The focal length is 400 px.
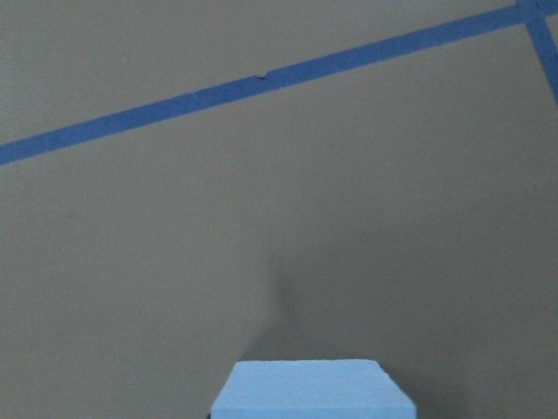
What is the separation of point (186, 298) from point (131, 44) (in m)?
0.128

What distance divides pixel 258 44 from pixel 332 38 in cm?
3.6

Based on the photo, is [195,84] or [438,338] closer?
[438,338]

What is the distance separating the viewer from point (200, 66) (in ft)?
0.652

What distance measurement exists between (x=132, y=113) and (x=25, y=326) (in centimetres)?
11.2

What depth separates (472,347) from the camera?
17.7 cm

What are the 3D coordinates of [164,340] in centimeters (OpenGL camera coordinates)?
(-5.2, -5.9, -18.4)

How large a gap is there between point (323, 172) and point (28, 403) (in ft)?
0.563

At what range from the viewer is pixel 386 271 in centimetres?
18.3

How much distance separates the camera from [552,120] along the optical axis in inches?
7.36

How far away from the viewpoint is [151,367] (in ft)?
0.599

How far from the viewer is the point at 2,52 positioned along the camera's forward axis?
8.05 inches

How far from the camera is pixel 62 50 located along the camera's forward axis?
0.203 metres

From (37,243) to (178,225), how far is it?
0.068m

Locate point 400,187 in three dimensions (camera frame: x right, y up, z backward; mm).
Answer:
(56, 11, -187)

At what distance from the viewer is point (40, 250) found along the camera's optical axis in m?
0.191

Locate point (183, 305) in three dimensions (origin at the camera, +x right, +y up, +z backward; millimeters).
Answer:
(-44, -43, -185)

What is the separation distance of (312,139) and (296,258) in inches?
2.24

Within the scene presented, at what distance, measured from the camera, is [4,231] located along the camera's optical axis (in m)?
0.193
